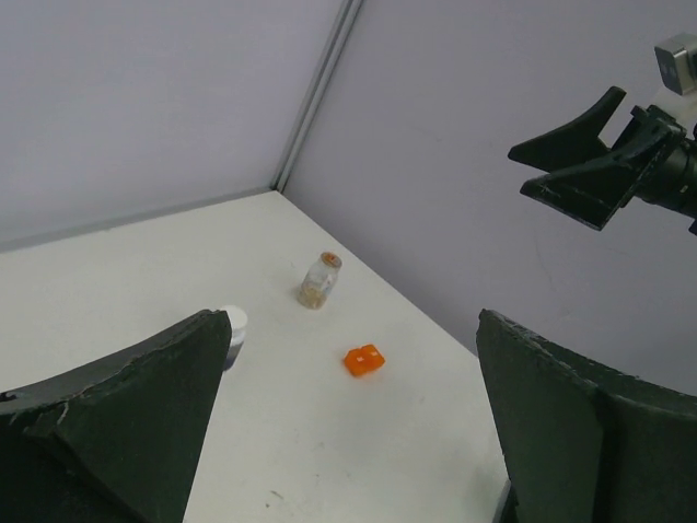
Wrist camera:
### Tell me the distance from the viewpoint to point x=464, y=195.
81.3 centimeters.

### Tell me the distance from the viewpoint to point x=343, y=364.
66.9 centimeters.

### Tell me the distance from the viewpoint to point x=418, y=471.
58.0 centimeters.

### Tell me the distance from the viewpoint to point x=466, y=409.
71.1 centimeters.

